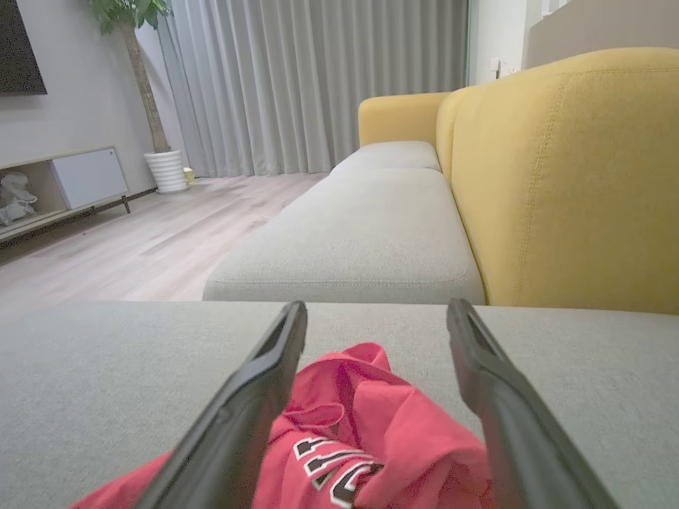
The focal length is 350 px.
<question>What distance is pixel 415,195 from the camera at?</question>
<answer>About 106 cm.</answer>
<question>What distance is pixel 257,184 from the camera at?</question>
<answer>About 358 cm.</answer>
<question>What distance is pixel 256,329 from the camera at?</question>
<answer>About 44 cm.</answer>
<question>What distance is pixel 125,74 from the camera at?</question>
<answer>About 329 cm.</answer>
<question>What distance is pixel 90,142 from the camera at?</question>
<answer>About 294 cm.</answer>
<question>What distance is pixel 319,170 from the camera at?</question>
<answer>About 395 cm.</answer>
